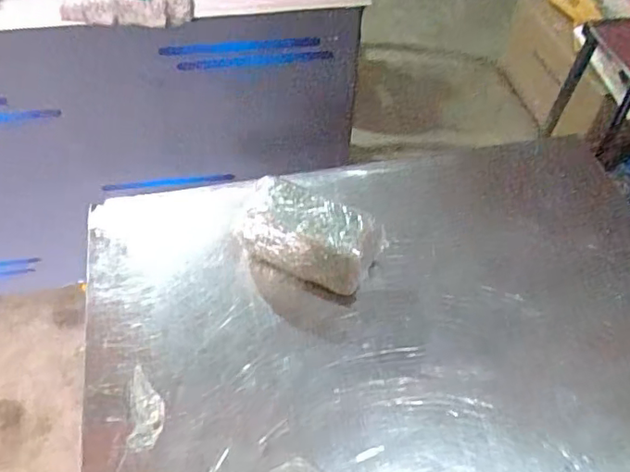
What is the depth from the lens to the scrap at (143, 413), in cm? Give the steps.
Edge pixels: (140, 364), (136, 452)
Real span parallel to the image plane: about 9.5 cm
Apparent span = sqrt((140 - 136)^2 + (452 - 364)^2) = 88 px
Focal length: about 560 px
Distance = focal length * real span / apparent span = 560 * 9.5 / 88 = 60.5 cm
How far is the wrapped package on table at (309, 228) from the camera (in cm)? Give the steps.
Edge pixels: (243, 207), (373, 263)
Real span parallel to the image plane: about 17.6 cm
Apparent span = sqrt((373 - 243)^2 + (263 - 207)^2) = 142 px
Distance = focal length * real span / apparent span = 560 * 17.6 / 142 = 69.4 cm
